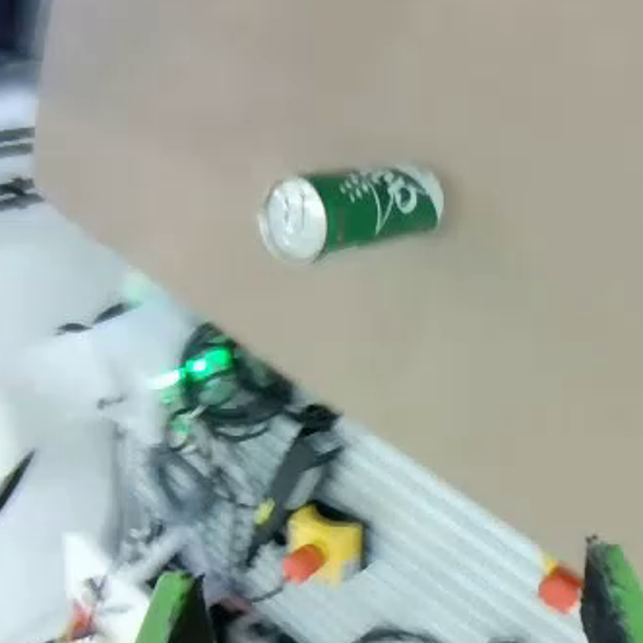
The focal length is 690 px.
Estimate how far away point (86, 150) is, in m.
0.73
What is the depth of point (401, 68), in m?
0.48
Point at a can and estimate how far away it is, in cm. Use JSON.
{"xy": [318, 214], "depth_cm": 39.1}
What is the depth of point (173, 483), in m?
1.02
